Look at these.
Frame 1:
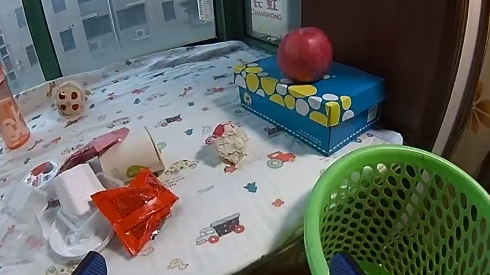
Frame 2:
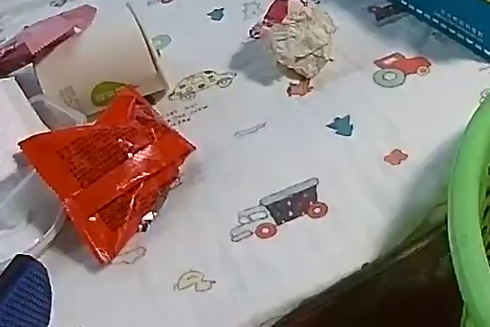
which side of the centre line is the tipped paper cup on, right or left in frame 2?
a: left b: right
a
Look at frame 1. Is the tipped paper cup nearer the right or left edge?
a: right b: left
b
